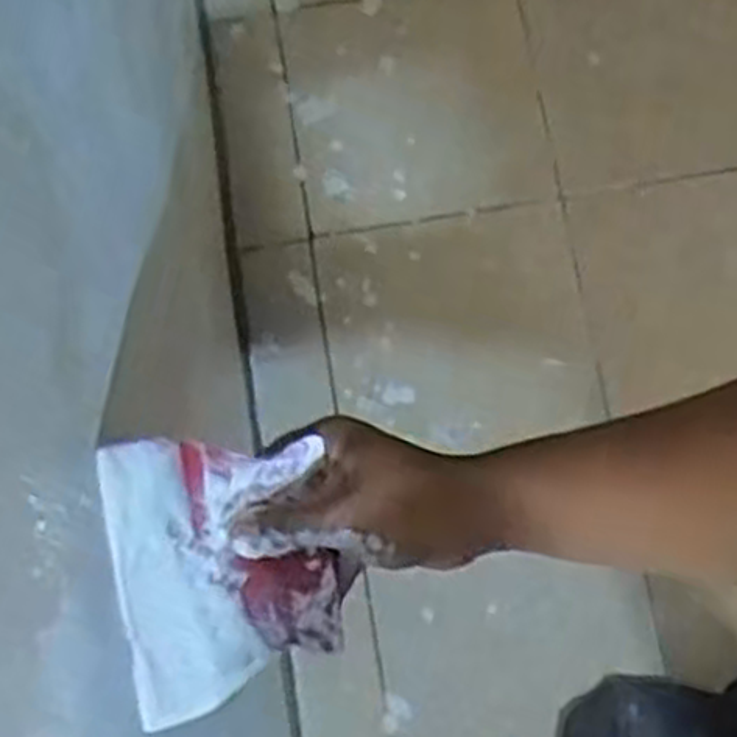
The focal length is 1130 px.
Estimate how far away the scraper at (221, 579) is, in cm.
51.5
